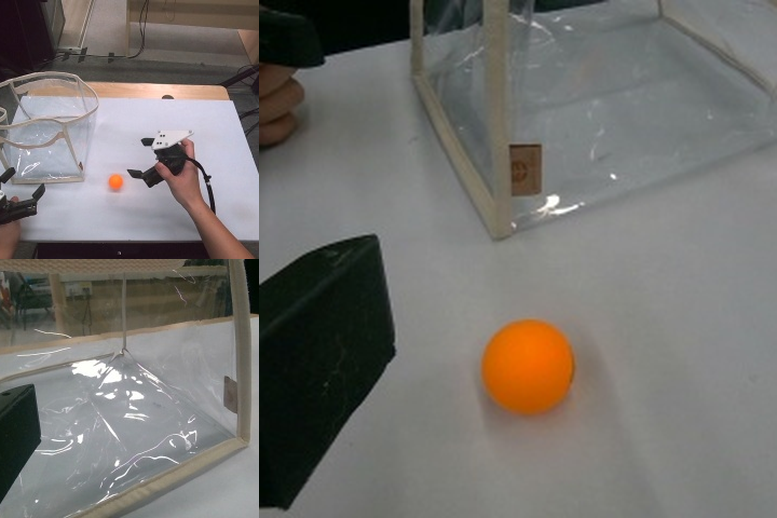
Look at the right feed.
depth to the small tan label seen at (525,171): 0.257 m.
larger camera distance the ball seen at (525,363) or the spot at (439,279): The spot at (439,279).
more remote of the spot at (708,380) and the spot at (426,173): The spot at (426,173).
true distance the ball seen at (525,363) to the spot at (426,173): 0.185 m.
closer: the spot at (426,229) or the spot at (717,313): The spot at (717,313).
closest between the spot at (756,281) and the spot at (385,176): The spot at (756,281).
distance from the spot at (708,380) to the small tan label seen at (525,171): 0.143 m.
